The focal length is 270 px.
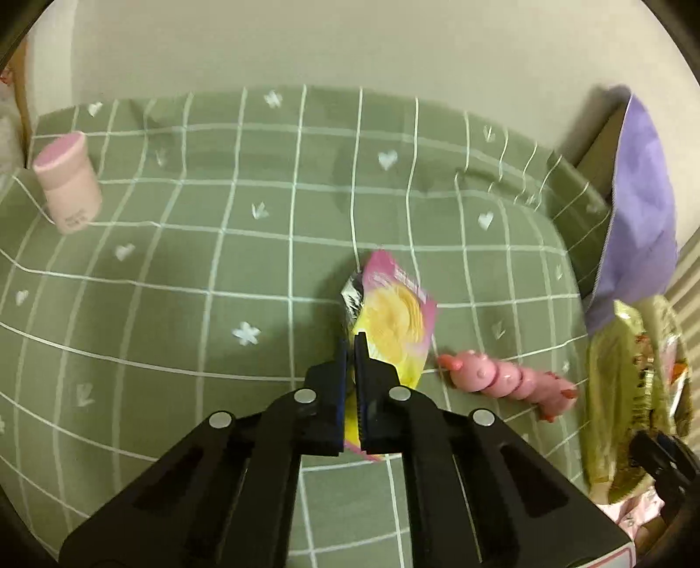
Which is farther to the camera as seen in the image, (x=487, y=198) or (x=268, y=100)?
(x=487, y=198)

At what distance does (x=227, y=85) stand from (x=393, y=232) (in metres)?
0.192

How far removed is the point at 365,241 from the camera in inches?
7.99

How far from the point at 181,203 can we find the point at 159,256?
5.1 cm

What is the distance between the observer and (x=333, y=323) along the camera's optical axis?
160 mm

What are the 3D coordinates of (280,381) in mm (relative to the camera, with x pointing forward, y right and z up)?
(130, -35, -53)

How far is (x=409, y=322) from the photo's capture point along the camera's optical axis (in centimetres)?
14.6

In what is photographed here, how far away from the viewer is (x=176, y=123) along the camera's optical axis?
0.157 meters

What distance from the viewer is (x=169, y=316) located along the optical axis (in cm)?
12.6

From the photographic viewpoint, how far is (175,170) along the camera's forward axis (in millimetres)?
177

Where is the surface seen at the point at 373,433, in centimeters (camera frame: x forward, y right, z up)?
(6.5, 0.7, -4.2)

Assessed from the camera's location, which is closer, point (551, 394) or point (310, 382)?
point (310, 382)

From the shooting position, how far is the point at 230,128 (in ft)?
0.567

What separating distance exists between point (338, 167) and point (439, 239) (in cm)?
10.1

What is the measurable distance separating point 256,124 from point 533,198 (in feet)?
0.966

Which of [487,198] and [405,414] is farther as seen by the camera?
[487,198]

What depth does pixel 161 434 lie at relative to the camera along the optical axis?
0.091m
